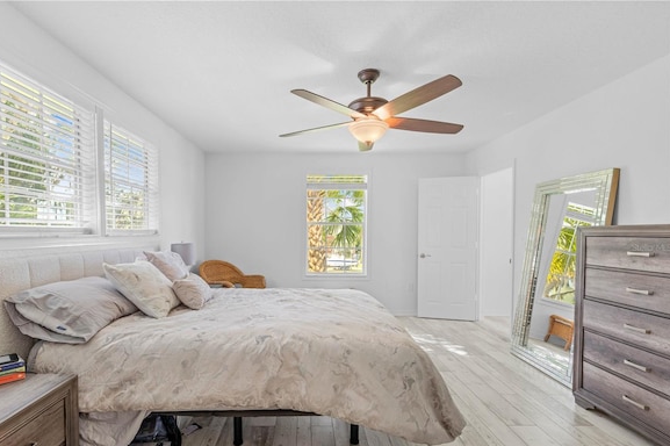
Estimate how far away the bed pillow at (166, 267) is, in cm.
291.0
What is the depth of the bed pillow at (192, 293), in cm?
260.5
